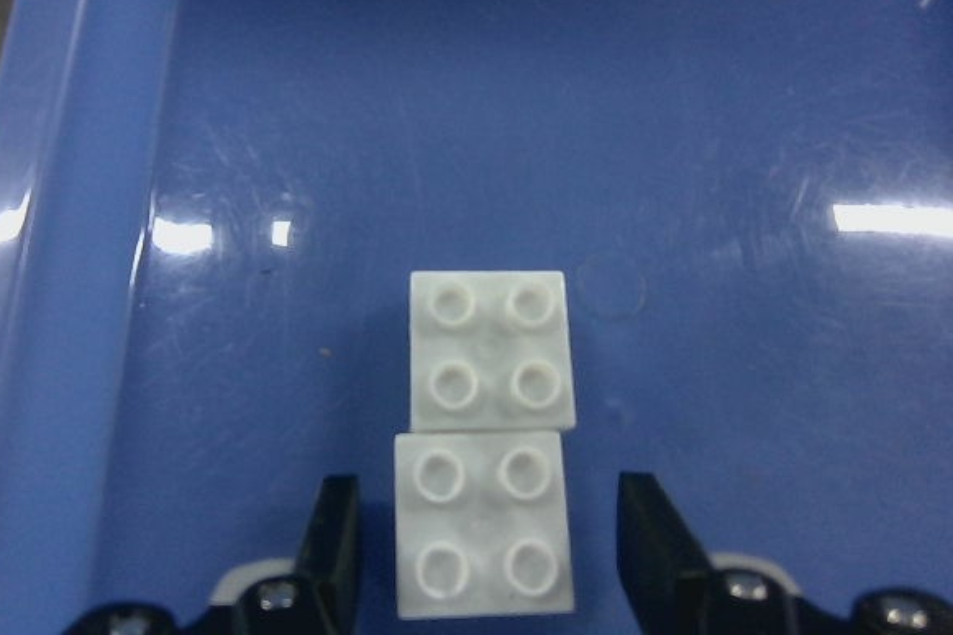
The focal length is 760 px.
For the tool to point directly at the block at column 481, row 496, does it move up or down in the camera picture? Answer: up
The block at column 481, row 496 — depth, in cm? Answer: about 14 centimeters
